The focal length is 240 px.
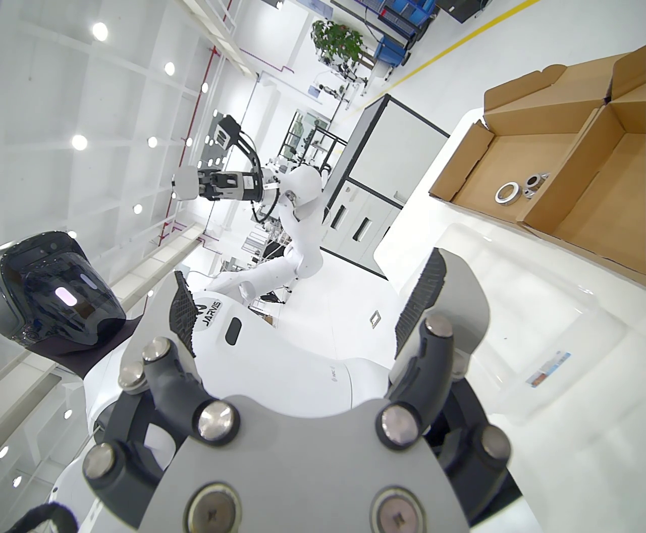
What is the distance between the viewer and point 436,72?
2.812 metres

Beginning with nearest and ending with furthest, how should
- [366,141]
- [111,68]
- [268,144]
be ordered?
1. [366,141]
2. [111,68]
3. [268,144]

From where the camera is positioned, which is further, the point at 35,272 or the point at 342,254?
the point at 342,254

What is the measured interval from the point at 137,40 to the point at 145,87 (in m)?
0.651

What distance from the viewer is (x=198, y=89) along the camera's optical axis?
16.170 ft

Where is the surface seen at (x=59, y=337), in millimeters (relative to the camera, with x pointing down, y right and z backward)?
(129, -415, -385)

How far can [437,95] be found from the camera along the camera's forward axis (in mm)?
2589

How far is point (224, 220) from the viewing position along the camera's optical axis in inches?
232.80

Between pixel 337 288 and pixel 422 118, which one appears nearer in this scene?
pixel 422 118

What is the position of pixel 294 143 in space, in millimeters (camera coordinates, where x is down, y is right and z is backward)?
(-2594, -362, -5399)

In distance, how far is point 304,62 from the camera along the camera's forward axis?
5035 millimetres

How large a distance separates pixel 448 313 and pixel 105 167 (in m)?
5.045

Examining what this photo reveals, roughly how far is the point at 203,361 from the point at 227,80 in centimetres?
676.0

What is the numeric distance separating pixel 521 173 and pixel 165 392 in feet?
2.231

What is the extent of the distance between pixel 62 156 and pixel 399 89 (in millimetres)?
5065

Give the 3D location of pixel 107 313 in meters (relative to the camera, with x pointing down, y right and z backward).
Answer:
(0.098, -0.365, -0.432)

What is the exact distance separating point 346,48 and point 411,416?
5.822 m

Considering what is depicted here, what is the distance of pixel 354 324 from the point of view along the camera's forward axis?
8.823 feet

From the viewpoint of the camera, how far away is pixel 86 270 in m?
0.438

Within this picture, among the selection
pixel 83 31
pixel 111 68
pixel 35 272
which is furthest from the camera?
pixel 111 68

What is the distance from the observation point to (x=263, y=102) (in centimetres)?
543.3

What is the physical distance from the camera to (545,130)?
45.1cm

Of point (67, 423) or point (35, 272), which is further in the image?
point (67, 423)
